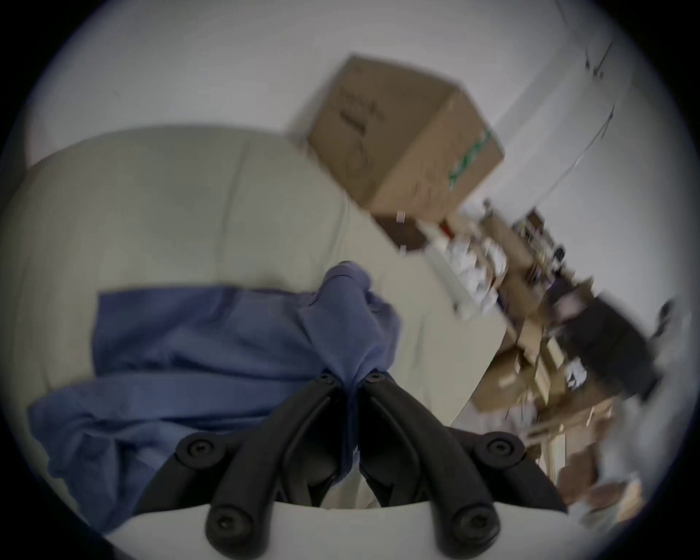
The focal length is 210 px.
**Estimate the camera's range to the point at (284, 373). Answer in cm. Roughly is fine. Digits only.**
21

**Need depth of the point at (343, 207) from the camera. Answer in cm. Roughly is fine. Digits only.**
57

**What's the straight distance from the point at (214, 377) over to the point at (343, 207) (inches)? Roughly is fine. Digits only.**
20

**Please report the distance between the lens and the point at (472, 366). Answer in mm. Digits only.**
440

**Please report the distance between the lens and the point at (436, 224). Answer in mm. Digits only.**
920

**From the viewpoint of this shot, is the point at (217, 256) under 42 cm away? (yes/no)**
Yes

